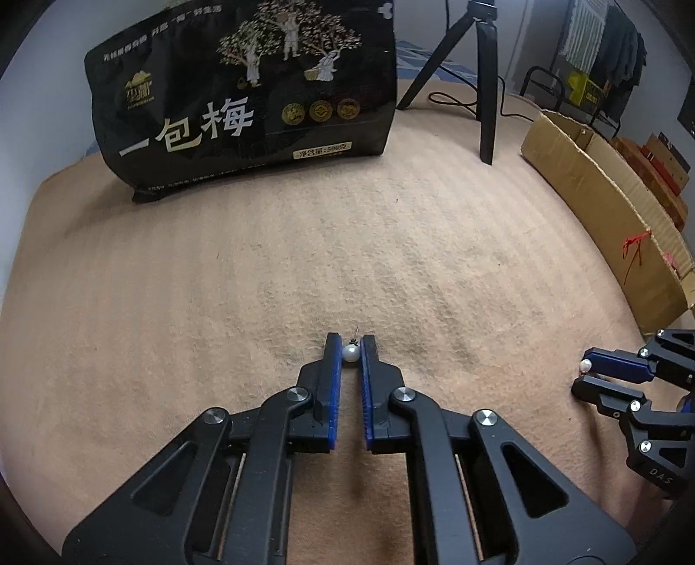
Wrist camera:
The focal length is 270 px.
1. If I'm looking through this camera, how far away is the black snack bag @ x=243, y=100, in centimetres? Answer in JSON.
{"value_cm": 14.7}
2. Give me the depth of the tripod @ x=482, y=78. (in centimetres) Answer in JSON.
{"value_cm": 18.9}
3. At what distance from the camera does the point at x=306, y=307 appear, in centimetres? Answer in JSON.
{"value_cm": 13.4}
